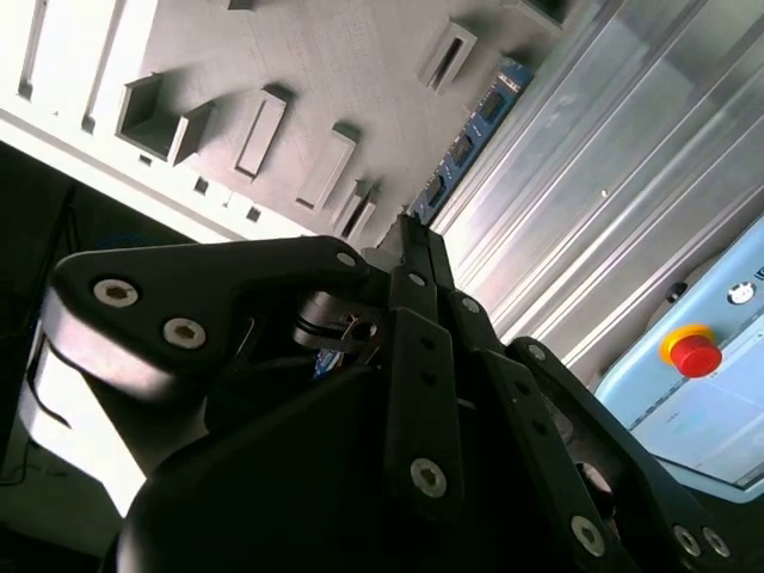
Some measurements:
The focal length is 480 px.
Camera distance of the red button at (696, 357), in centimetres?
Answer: That's 31.5 centimetres.
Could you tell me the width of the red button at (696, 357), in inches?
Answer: I'd estimate 1.0 inches.
